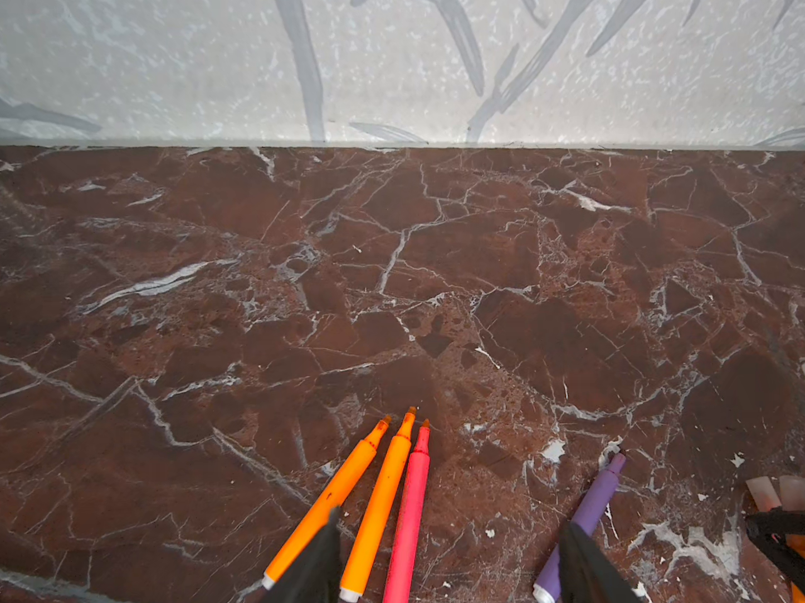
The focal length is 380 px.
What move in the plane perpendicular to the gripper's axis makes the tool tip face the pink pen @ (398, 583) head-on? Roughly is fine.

31mm to the left, 146mm down

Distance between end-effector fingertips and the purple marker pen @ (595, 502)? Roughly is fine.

Around 216mm

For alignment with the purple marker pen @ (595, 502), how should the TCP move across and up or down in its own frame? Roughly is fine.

107mm to the right, 137mm down

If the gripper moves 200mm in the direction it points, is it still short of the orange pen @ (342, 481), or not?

No

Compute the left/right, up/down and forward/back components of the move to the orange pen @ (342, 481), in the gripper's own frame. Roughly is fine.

72mm to the left, 114mm down, 128mm forward

